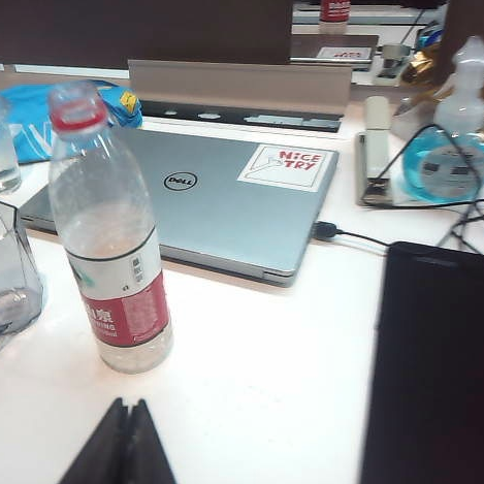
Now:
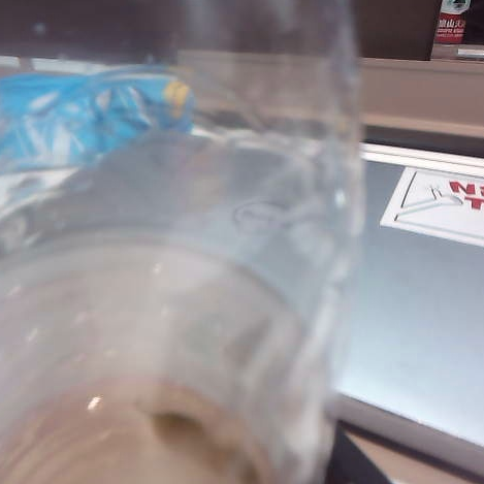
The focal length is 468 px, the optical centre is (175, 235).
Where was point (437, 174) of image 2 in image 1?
[274, 147]
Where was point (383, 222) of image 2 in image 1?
[239, 178]
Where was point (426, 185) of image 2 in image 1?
[267, 154]
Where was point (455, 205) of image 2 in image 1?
[278, 166]
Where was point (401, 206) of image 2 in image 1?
[250, 169]
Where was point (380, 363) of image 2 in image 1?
[221, 243]
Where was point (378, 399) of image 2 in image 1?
[217, 255]
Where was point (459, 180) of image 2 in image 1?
[285, 150]
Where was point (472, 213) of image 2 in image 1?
[285, 169]
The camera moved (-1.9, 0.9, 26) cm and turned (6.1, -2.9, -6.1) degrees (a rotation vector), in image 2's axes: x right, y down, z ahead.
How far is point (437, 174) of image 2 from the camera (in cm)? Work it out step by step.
Match in image 1: (274, 147)
Lens distortion: small
With the camera's turn undone = (274, 147) rotated by (-6.1, 2.9, 6.1) degrees = (304, 209)
Parallax in x = 304 − 437 = -133 px
Pixels from centre = 304 − 175 = 129 px
Depth = (focal length × move right − pixels from centre × move ahead) / parallax = (468 × (-1.9) − 129 × 26) / (-133) = (-889.2 − 3354) / (-133) = -4243.2 / (-133) = 31.9 cm
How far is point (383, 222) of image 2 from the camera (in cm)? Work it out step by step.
Match in image 1: (239, 178)
Lens distortion: small
With the camera's turn undone = (239, 178) rotated by (-6.1, 2.9, 6.1) degrees = (266, 236)
Parallax in x = 266 − 383 = -117 px
Pixels from centre = 266 − 175 = 91 px
Depth = (focal length × move right − pixels from centre × move ahead) / parallax = (468 × (-1.9) − 91 × 26) / (-117) = (-889.2 − 2366) / (-117) = -3255.2 / (-117) = 27.8 cm
